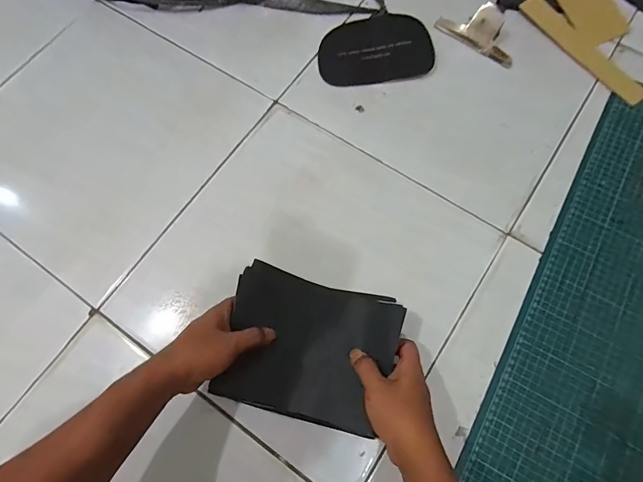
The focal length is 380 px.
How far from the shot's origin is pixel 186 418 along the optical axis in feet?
1.532

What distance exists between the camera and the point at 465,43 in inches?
24.60

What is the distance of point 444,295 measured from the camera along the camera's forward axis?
50.5 cm

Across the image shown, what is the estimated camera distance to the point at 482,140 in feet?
1.907

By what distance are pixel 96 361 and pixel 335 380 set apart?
1.062 feet

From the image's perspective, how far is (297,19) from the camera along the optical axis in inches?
25.68

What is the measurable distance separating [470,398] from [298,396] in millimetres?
210

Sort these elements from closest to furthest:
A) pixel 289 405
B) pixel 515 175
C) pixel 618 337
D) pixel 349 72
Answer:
pixel 289 405 < pixel 618 337 < pixel 515 175 < pixel 349 72

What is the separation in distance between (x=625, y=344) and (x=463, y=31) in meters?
0.520

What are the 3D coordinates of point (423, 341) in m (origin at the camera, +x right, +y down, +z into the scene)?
(0.129, 0.129, 0.489)

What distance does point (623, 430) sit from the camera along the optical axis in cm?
44.6

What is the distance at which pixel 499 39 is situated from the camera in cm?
63.2

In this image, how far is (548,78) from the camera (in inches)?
23.87

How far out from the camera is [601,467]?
17.10 inches

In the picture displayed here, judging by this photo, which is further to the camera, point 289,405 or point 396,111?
point 396,111

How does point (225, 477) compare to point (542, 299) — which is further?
point (542, 299)

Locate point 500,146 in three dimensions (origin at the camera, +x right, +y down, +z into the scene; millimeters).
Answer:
(269, -142, 576)

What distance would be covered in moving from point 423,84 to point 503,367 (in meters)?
0.432

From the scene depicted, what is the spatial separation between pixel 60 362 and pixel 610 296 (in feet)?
2.344

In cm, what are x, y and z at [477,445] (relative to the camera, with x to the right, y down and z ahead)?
(18.1, 23.7, 44.5)

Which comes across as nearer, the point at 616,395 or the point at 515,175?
the point at 616,395

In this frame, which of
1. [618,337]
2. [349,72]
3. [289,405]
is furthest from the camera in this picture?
[349,72]

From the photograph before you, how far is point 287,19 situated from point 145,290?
501 mm
